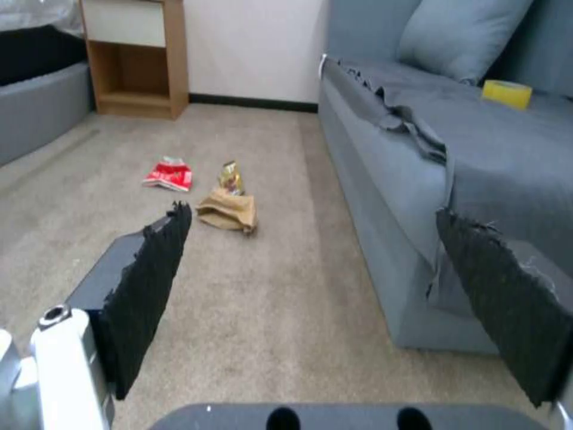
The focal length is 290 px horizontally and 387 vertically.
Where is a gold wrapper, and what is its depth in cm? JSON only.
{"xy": [230, 177], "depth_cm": 105.7}
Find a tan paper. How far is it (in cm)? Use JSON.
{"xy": [225, 211], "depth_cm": 83.4}
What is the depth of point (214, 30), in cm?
169.1
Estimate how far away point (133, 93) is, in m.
1.600
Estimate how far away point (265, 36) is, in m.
1.711
